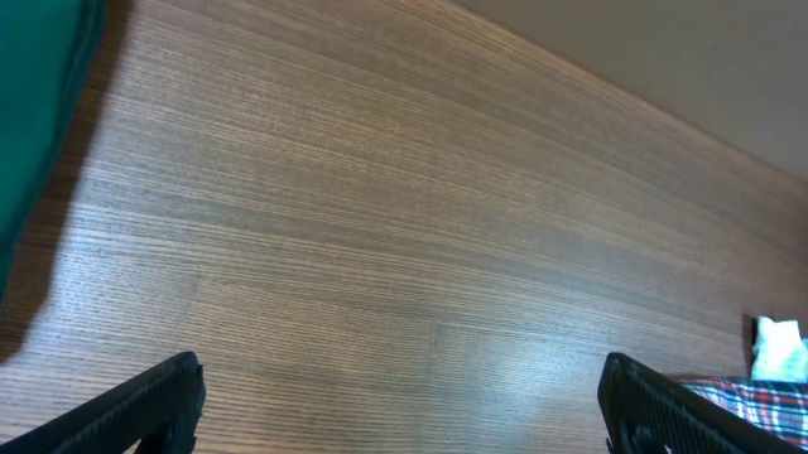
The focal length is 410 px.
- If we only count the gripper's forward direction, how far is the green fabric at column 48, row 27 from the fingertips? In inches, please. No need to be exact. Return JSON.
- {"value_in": 6}
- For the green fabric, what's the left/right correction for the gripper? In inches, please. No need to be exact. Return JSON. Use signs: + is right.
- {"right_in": -7}
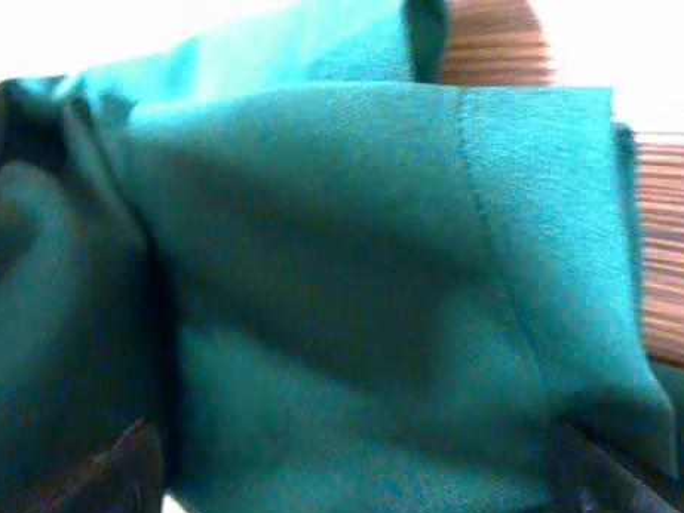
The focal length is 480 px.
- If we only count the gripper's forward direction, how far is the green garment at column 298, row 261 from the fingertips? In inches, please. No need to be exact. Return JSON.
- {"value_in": 1}
